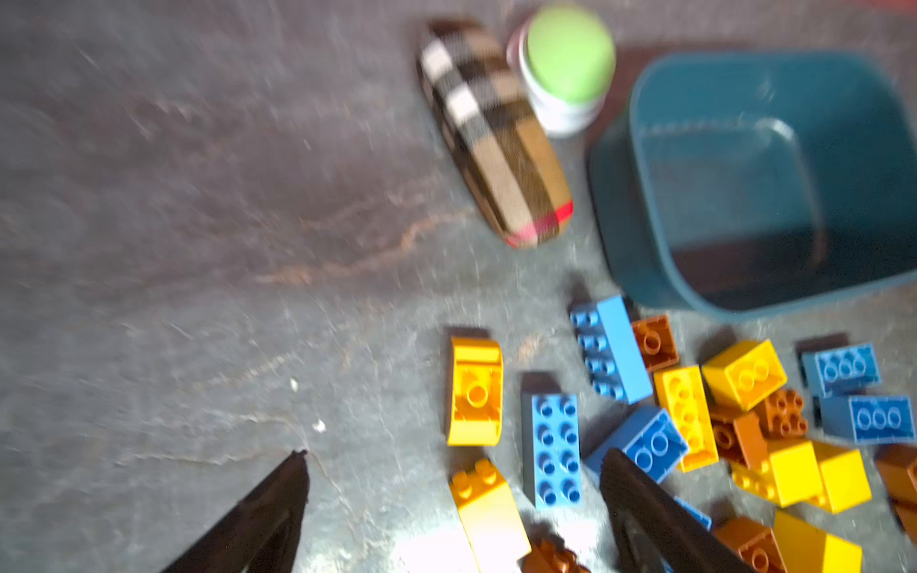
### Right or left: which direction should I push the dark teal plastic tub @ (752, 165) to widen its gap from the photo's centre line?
Right

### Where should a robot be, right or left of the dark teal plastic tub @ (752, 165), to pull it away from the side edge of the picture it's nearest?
Left

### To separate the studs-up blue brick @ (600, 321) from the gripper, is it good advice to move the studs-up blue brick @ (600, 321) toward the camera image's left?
No

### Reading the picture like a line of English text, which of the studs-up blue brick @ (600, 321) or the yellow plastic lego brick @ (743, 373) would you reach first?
The studs-up blue brick

